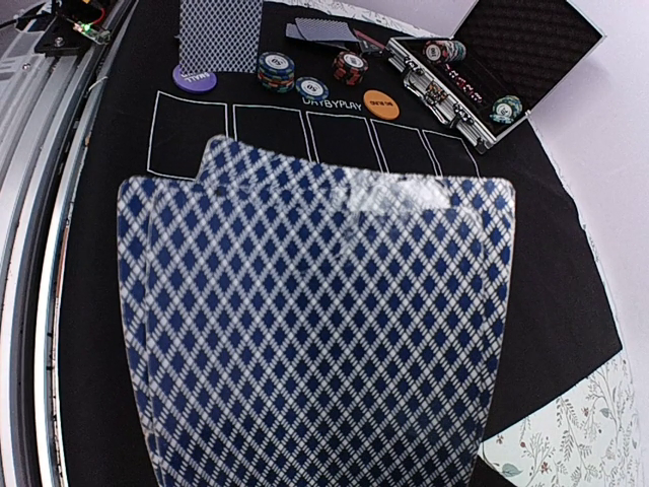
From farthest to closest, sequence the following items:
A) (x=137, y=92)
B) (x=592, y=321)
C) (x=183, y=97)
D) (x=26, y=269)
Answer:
1. (x=592, y=321)
2. (x=183, y=97)
3. (x=137, y=92)
4. (x=26, y=269)

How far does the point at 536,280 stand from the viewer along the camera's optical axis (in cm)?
36.9

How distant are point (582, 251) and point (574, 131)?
232mm

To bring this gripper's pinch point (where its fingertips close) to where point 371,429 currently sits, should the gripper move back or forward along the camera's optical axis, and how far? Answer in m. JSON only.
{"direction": "back", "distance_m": 0.037}

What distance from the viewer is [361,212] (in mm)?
61

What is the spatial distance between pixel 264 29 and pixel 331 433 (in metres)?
0.467

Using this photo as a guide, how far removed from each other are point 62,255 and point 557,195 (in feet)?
2.156

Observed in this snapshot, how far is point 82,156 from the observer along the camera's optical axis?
0.258 meters

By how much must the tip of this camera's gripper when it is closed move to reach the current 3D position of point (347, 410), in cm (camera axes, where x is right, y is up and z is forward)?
(0.2, 2.2, -3.7)

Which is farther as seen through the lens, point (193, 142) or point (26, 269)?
point (193, 142)

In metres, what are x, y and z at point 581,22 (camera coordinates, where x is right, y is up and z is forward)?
(0.395, 0.337, 0.357)

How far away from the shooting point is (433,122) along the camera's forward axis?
1.398ft

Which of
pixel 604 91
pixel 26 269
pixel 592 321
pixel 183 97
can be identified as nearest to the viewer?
pixel 26 269

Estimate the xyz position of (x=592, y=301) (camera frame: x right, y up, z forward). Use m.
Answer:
(0.399, -0.091, 0.406)

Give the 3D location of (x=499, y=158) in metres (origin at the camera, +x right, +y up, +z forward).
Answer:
(0.253, 0.121, 0.453)

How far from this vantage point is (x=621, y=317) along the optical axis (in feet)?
1.388

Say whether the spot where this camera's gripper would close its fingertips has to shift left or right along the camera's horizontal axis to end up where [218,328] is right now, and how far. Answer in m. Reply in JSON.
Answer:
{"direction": "left", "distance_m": 0.019}

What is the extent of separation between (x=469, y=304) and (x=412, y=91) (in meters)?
0.449

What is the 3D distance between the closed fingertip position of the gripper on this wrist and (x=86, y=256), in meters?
0.189

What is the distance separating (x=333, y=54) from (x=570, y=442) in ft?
1.881

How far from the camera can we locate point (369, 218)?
61mm

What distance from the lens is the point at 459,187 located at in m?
0.062

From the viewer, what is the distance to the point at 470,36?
0.513 meters

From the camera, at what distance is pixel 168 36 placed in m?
0.315

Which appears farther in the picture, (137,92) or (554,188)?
(554,188)

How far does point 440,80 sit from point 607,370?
0.490m

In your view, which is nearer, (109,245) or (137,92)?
(109,245)
